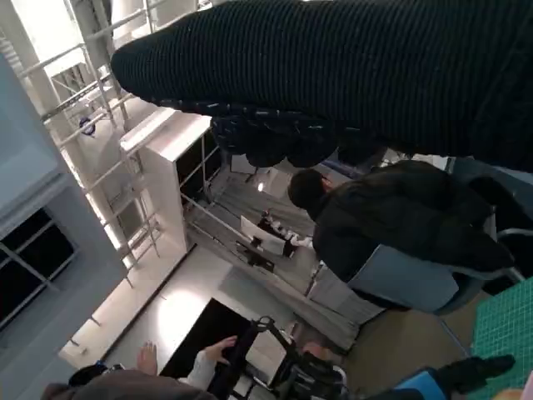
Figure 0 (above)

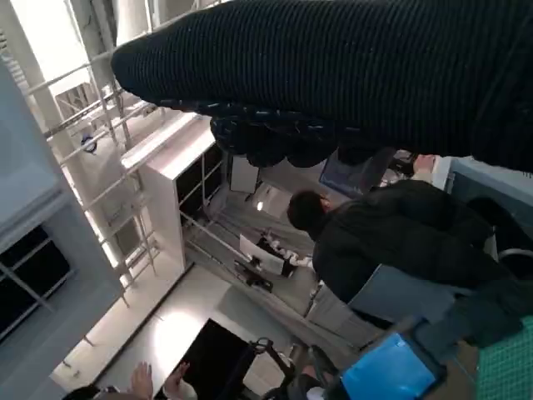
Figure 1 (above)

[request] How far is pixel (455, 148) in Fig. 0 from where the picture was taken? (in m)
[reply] 0.07 meters
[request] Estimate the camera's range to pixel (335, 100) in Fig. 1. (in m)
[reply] 0.07 meters
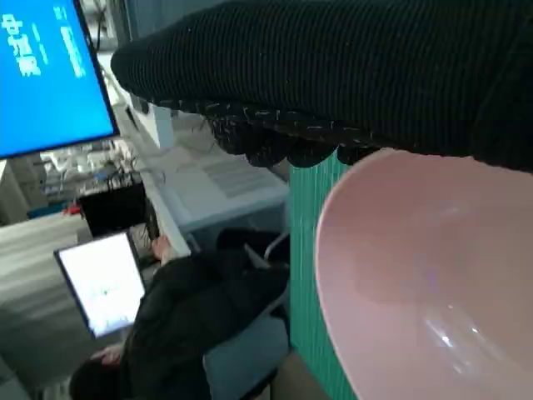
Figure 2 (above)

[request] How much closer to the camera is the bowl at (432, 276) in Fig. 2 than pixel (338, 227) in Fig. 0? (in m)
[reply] 0.72 meters
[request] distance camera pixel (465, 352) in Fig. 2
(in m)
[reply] 0.19 meters
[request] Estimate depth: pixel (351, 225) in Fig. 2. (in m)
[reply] 0.19 meters
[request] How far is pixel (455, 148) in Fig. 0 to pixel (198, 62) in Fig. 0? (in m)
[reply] 0.06 meters
